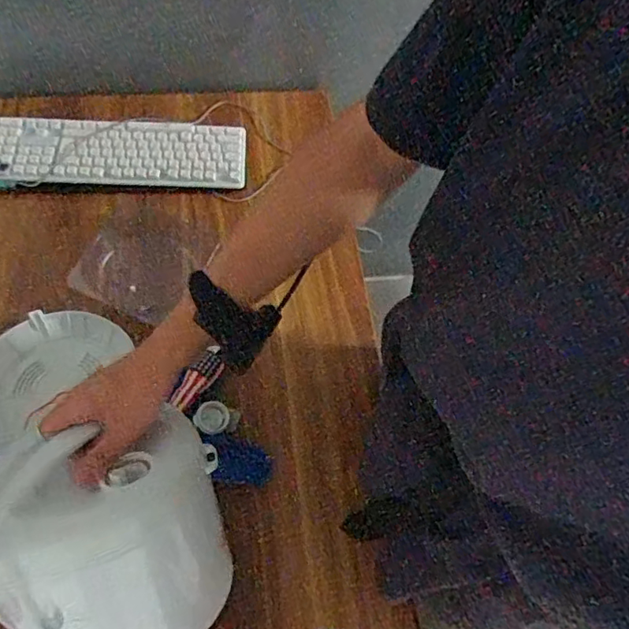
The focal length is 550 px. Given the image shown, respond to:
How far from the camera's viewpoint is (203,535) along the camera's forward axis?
1.651 feet

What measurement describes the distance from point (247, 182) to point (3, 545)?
24.67 inches

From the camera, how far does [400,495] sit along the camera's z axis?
0.528m

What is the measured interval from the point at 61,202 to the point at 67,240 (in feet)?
0.198

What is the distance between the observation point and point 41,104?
98.7 cm

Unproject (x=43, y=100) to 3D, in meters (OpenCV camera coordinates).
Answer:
(-0.498, -0.393, 0.980)

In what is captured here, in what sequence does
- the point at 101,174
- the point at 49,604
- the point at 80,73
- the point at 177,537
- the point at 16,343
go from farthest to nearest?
the point at 80,73 → the point at 101,174 → the point at 16,343 → the point at 177,537 → the point at 49,604

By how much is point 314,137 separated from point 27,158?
1.527ft

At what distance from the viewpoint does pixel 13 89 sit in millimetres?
947

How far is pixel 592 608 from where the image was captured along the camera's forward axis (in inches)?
13.32

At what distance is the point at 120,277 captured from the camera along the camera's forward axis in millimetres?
776

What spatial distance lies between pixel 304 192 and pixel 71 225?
0.372 metres

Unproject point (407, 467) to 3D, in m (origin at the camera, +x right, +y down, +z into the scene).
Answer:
(0.086, 0.142, 0.519)

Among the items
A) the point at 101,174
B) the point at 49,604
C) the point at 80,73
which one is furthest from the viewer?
the point at 80,73

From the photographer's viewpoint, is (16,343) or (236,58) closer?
(16,343)

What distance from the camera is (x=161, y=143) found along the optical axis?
34.19 inches

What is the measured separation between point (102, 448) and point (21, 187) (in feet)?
1.821

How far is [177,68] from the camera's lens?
0.916 metres

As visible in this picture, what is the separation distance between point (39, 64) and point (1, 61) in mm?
58

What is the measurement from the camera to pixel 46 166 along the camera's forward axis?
0.837 m

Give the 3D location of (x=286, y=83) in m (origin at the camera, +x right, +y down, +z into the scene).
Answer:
(-0.053, -0.415, 1.000)

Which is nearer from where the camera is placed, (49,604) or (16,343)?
(49,604)

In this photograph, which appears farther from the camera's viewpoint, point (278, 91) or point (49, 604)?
point (278, 91)
